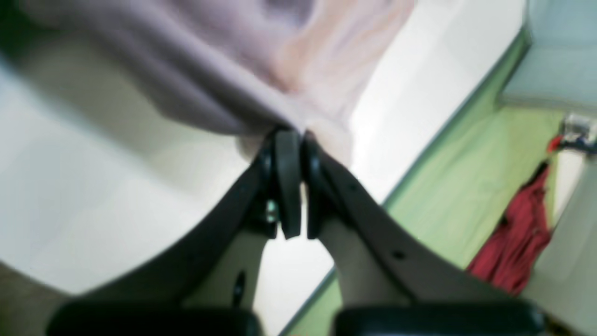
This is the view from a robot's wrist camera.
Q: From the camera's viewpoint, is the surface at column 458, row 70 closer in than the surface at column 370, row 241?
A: nope
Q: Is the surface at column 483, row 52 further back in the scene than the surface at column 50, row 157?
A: yep
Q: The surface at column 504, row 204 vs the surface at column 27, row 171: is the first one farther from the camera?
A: yep
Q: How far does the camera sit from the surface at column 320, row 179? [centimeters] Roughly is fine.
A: 9
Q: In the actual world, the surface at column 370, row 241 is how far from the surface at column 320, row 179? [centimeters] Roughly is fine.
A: 4
